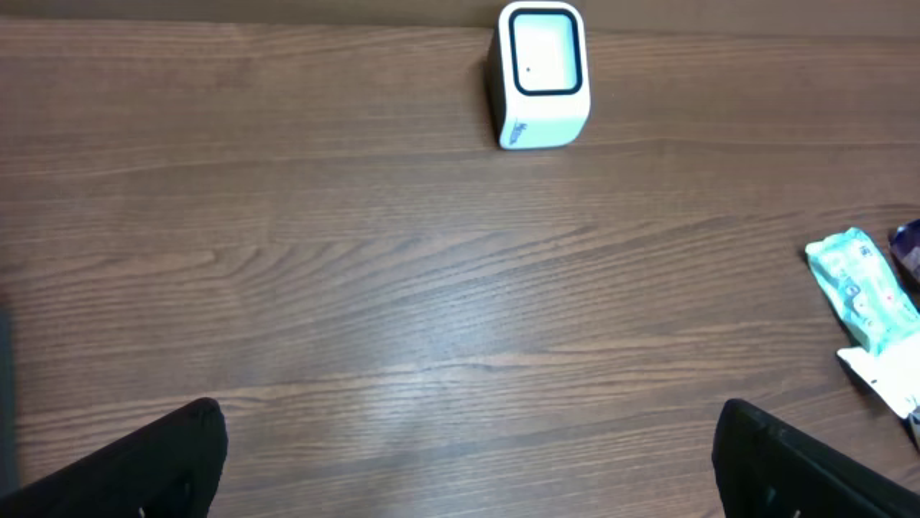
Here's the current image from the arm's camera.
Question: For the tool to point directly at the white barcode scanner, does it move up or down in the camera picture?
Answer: up

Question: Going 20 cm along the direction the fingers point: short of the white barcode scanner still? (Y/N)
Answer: Y

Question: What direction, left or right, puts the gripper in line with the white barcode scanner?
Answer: right

